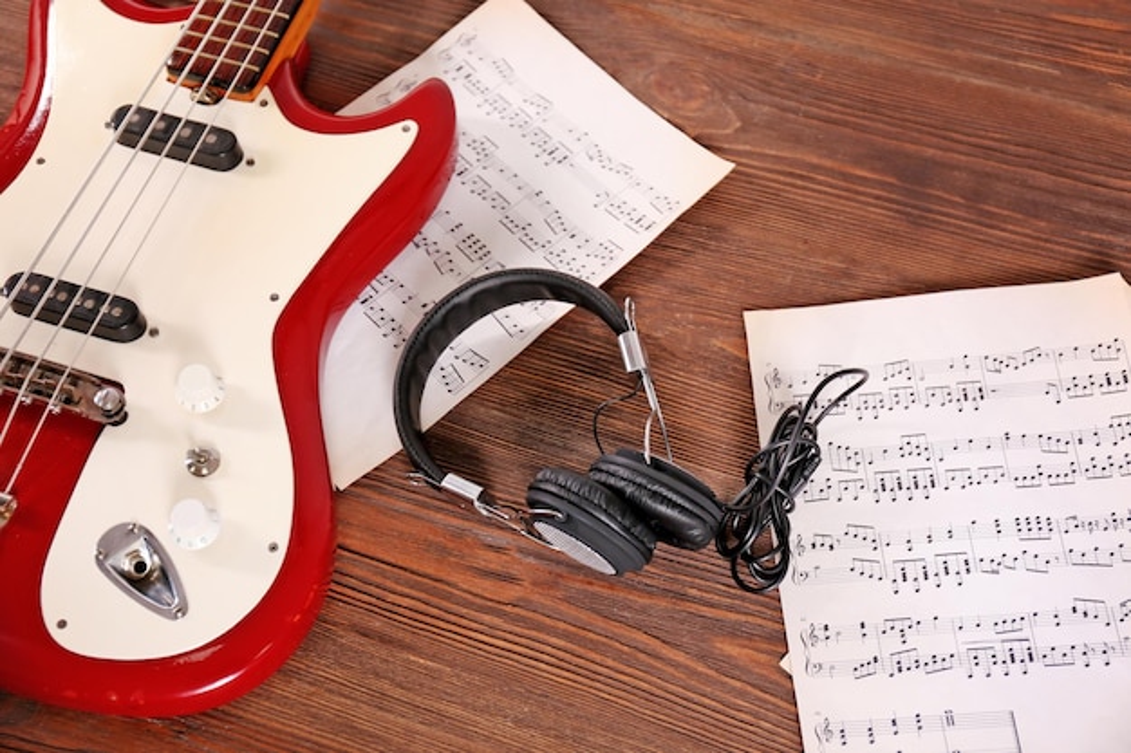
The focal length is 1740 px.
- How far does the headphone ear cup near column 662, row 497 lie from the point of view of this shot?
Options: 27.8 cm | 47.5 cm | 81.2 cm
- 81.2 cm
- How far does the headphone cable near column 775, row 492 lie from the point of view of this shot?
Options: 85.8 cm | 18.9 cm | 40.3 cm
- 85.8 cm
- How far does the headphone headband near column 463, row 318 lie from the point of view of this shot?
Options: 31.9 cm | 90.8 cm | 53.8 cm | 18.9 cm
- 90.8 cm
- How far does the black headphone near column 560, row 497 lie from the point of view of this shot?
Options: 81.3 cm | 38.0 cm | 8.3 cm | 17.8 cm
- 81.3 cm
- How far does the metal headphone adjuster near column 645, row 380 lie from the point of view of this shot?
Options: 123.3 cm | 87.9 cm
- 87.9 cm
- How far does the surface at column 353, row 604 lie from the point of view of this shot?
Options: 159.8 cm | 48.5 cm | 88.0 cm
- 88.0 cm
